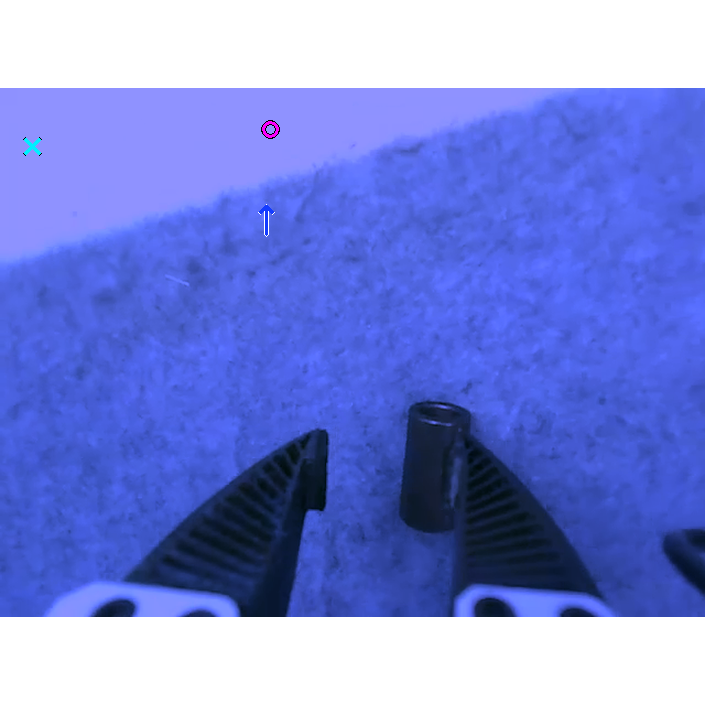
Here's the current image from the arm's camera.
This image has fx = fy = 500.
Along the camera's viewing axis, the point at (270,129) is 0.138 meters out.
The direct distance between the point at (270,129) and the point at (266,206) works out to 0.021 meters.
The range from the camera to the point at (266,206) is 0.144 meters.
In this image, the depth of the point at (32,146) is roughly 0.155 meters.
